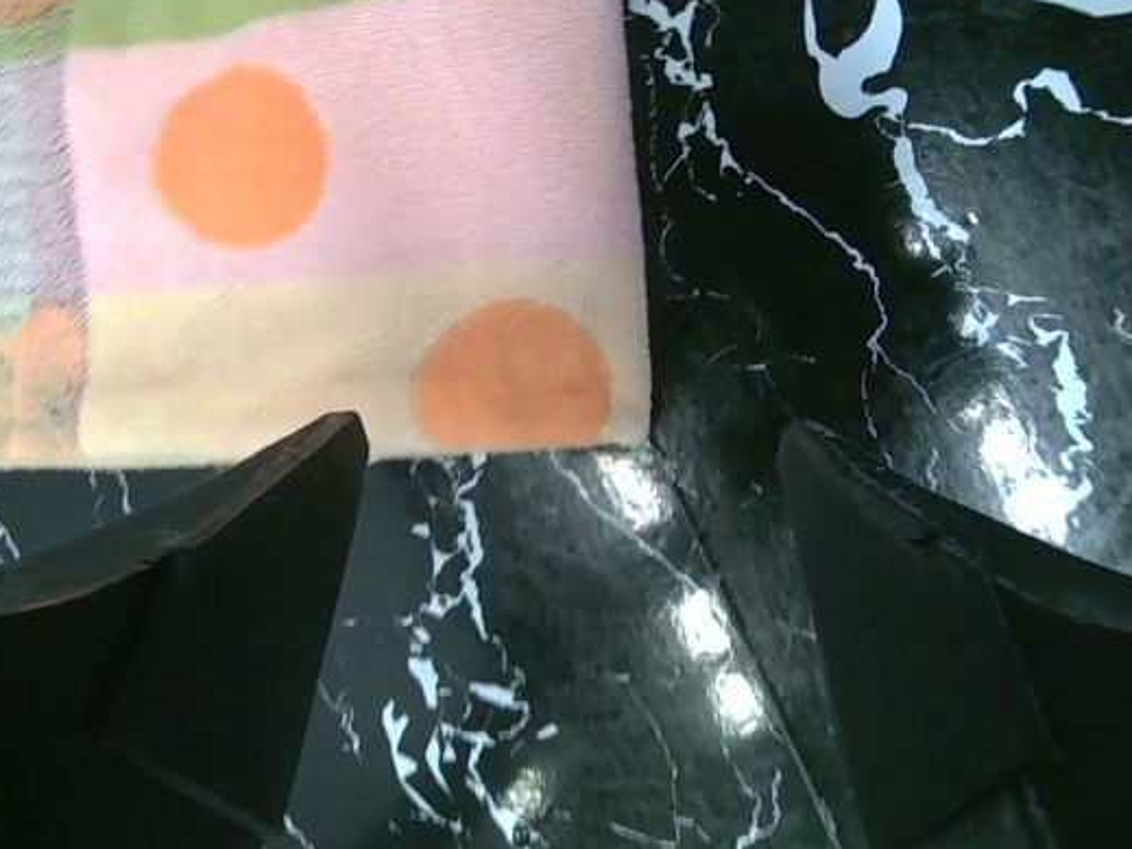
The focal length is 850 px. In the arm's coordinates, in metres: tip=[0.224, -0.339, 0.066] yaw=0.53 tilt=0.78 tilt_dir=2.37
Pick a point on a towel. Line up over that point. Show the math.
Towel: pixel (243, 164)
Spot straight below the gripper: (618, 404)
Error right in the picture: about -0.092 m
Error up in the picture: about 0.052 m
Picture right, in the arm's axes = (cos(yaw), sin(yaw)) = (cos(0.53), sin(0.53)) = (0.863, 0.506)
Picture up, in the arm's axes = (-sin(yaw), cos(yaw)) = (-0.506, 0.863)
Move = error right * picture right + error up * picture up = -0.092 * (0.863, 0.506) + 0.052 * (-0.506, 0.863) = (-0.106, -0.002) m
Goal = tip + move = (0.224, -0.339) + (-0.106, -0.002) = (0.118, -0.341) m
Distance to move = sqrt((-0.106)^2 + (-0.002)^2) = 0.106 m
Lined up already (within 0.02 m)? 0.106 >= 0.02, so no
